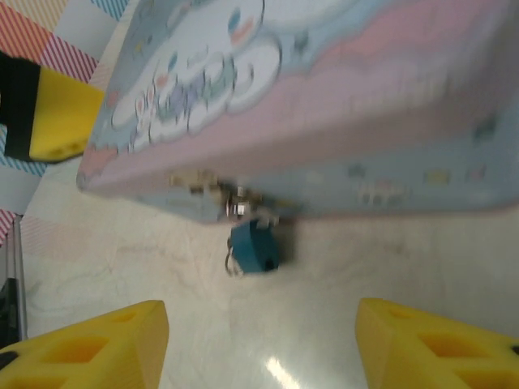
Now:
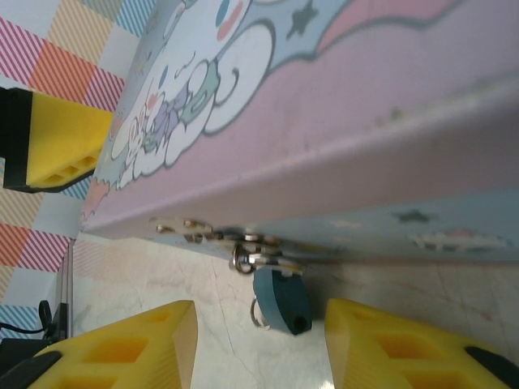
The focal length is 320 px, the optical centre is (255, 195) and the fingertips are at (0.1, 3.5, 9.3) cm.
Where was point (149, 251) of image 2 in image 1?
[119, 222]
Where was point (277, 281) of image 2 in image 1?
[253, 231]
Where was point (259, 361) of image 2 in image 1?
[231, 303]
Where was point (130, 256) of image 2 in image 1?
[95, 228]
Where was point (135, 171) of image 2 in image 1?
[152, 138]
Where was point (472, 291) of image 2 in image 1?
[391, 237]
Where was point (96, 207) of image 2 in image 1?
[102, 169]
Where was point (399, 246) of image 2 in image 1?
[345, 198]
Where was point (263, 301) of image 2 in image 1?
[239, 251]
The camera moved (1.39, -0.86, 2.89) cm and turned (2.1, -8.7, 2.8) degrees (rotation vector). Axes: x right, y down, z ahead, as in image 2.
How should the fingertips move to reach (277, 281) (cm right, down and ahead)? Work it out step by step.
Match in image 1: (253, 231)
Lens distortion: small
Without the rotation = (253, 231) rotated by (-2.1, 8.7, -2.8) degrees = (304, 242)
Disparity in y = 242 - 281 = -39 px
Pixels from centre = 242 - 195 = 47 px
Depth = (focal length * move down - pixels from centre * move ahead) / disparity = (320 * (-0.86) - 47 * 2.89) / (-39) = (-275.2 - 135.83) / (-39) = -411.03 / (-39) = 10.5 cm
Right of the camera = (x - centre x) * depth / focal length = (277 - 255) * 10.5 / 320 = 0.7 cm
Down from the camera = (y - centre y) * depth / focal length = (281 - 195) * 10.5 / 320 = 2.8 cm
Offset = (right, down, depth) - fingertips = (0.7, 2.8, 10.5) - (0.1, 3.5, 9.3) = (0.6, -0.7, 1.2) cm
Is that point where the fingertips would close? maybe
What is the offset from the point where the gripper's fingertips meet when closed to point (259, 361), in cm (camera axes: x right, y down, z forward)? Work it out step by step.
Match in image 1: (231, 303)
Lens distortion: small
Without the rotation = (231, 303) rotated by (-2.1, 8.7, -2.8) degrees = (285, 316)
Disparity in y = 316 - 361 = -45 px
Pixels from centre = 316 - 195 = 121 px
Depth = (focal length * move down - pixels from centre * move ahead) / disparity = (320 * (-0.86) - 121 * 2.89) / (-45) = (-275.2 - 349.69) / (-45) = -624.89 / (-45) = 13.9 cm
Right of the camera = (x - centre x) * depth / focal length = (259 - 255) * 13.9 / 320 = 0.2 cm
Down from the camera = (y - centre y) * depth / focal length = (361 - 195) * 13.9 / 320 = 7.2 cm
Offset = (right, down, depth) - fingertips = (0.2, 7.2, 13.9) - (0.1, 3.5, 9.3) = (0.1, 3.7, 4.6) cm
Is that point where the fingertips would close? no
